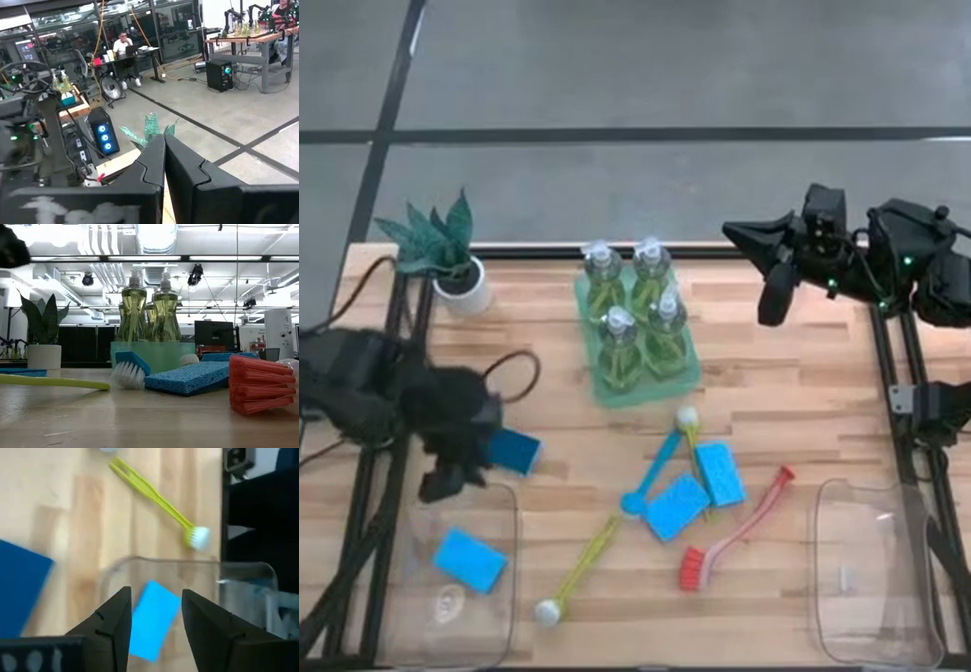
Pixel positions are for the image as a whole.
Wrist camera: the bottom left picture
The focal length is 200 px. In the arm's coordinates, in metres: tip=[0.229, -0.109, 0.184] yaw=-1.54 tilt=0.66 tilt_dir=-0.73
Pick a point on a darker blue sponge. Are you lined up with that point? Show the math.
Darker blue sponge: pixel (2, 592)
Where the gripper would land if lowered straight down: (85, 589)
Gap right in the picture ~ -0.094 m
Gap up in the picture ~ -0.002 m
Picture right, in the arm's axes = (cos(yaw), sin(yaw)) = (cos(-1.54), sin(-1.54)) = (0.031, -1.000)
Picture up, in the arm's axes = (-sin(yaw), cos(yaw)) = (1.000, 0.031)
Move = gap right * picture right + gap up * picture up = -0.094 * (0.031, -1.000) + (-0.002) * (1.000, 0.031) = (-0.005, 0.094) m
Target = tip + move = (0.229, -0.109) + (-0.005, 0.094) = (0.224, -0.015) m
Length of the move = sqrt((-0.005)**2 + 0.094**2) = 0.094 m
Lined up (within 0.02 m)? 0.094 >= 0.02, so no
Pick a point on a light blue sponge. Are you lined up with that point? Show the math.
Light blue sponge: pixel (152, 621)
Where the gripper would land if lowered straight down: (85, 589)
Gap right in the picture ~ 0.096 m
Gap up in the picture ~ -0.047 m
Picture right, in the arm's axes = (cos(yaw), sin(yaw)) = (cos(-1.54), sin(-1.54)) = (0.031, -1.000)
Picture up, in the arm's axes = (-sin(yaw), cos(yaw)) = (1.000, 0.031)
Move = gap right * picture right + gap up * picture up = 0.096 * (0.031, -1.000) + (-0.047) * (1.000, 0.031) = (-0.044, -0.097) m
Target = tip + move = (0.229, -0.109) + (-0.044, -0.097) = (0.185, -0.206) m
Length of the move = sqrt((-0.044)**2 + (-0.097)**2) = 0.107 m
Lined up (within 0.02 m)? 0.107 >= 0.02, so no
